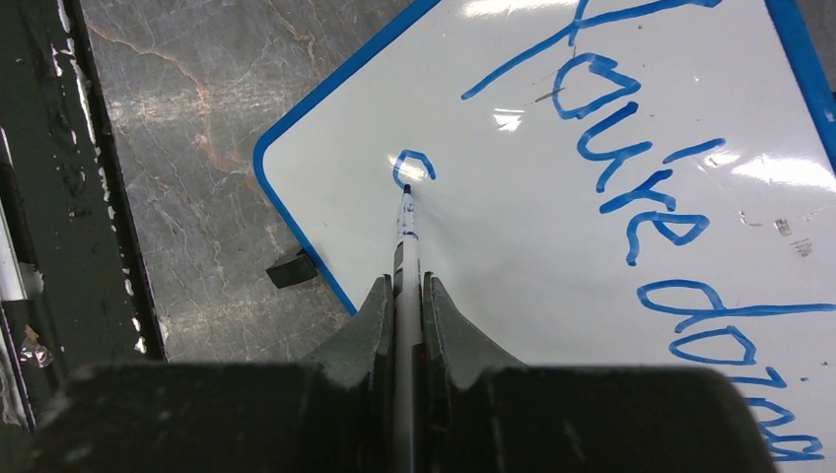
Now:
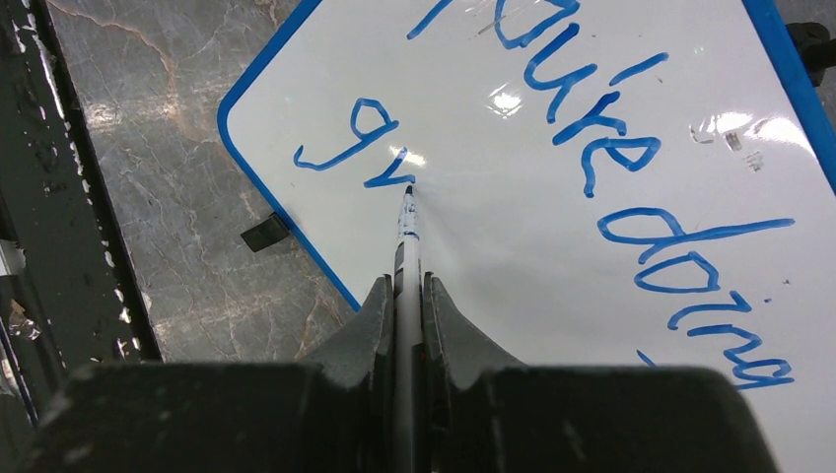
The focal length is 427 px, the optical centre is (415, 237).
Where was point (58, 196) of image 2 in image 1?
[82, 221]
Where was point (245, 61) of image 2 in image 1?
[281, 95]
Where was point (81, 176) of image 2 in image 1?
[107, 202]
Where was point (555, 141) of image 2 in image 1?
[602, 210]
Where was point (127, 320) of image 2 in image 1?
[142, 350]
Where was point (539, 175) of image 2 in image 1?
[583, 240]
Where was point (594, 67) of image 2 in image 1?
[649, 145]
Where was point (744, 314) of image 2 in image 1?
[779, 390]
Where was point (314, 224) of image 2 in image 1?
[343, 265]
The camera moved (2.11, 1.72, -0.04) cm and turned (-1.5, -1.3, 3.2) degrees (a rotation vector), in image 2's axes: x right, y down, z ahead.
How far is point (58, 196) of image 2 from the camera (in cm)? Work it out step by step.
In image 1: (82, 221)
Lens distortion: small
With the camera's turn undone = (82, 221) rotated by (1.5, 1.3, -3.2) degrees = (96, 228)
Parallax in x = 96 - 58 = 38 px
Pixels from centre = 96 - 415 = -319 px
Depth = (focal length · move right - pixels from centre · move ahead) / parallax = (427 · 2.11 - (-319) · (-0.04)) / 38 = (900.97 - 12.76) / 38 = 888.21 / 38 = 23.4 cm
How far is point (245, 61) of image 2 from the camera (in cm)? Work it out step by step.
In image 1: (281, 95)
Lens distortion: small
With the camera's turn undone = (281, 95) rotated by (1.5, 1.3, -3.2) degrees = (282, 91)
Parallax in x = 282 - 245 = 37 px
Pixels from centre = 282 - 415 = -133 px
Depth = (focal length · move right - pixels from centre · move ahead) / parallax = (427 · 2.11 - (-133) · (-0.04)) / 37 = (900.97 - 5.32) / 37 = 895.65 / 37 = 24.2 cm
